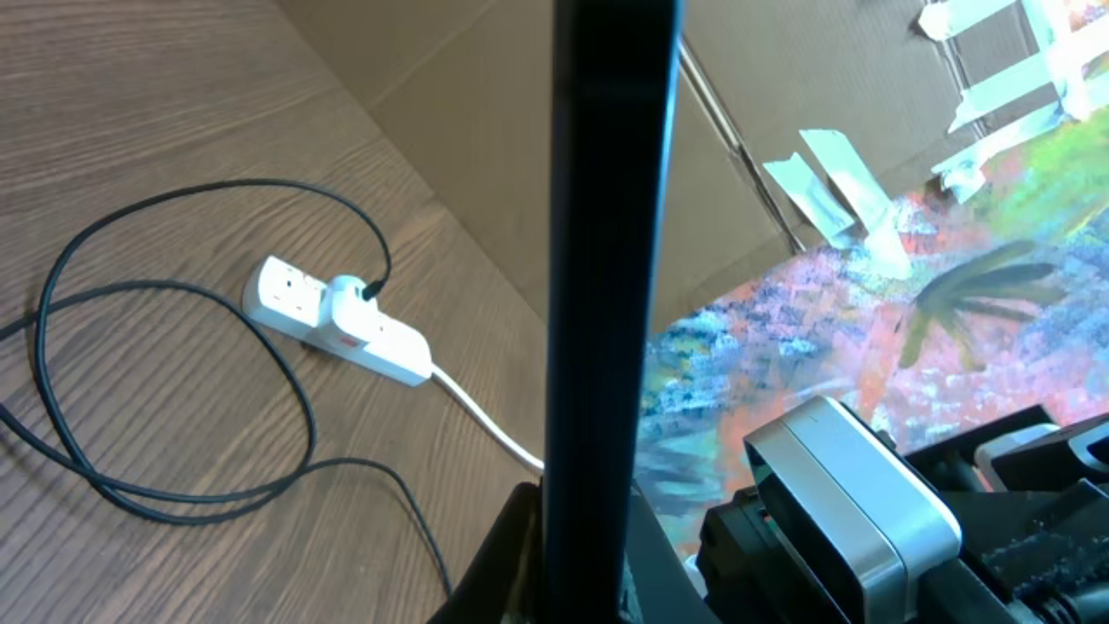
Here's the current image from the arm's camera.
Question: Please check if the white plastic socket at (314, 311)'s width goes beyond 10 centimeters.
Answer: no

